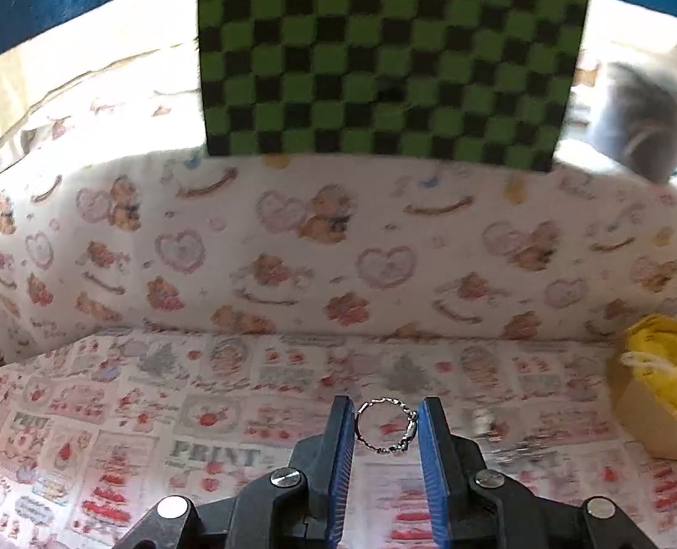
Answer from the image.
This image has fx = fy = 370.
Pick the nearer of the spot at pixel column 191, row 443 and the spot at pixel column 340, row 512.
spot at pixel column 340, row 512
Distance of the spot at pixel column 548, row 223 from the lens? Give it in millimetres. Just the number.
202
Camera-to-spot at pixel column 470, row 413 range? Give it in millimetres. Just the number.
209
Measured from the camera, is the spot at pixel column 626, row 46 farther than the spot at pixel column 271, row 3? Write 1 for yes and 0 for no.
1
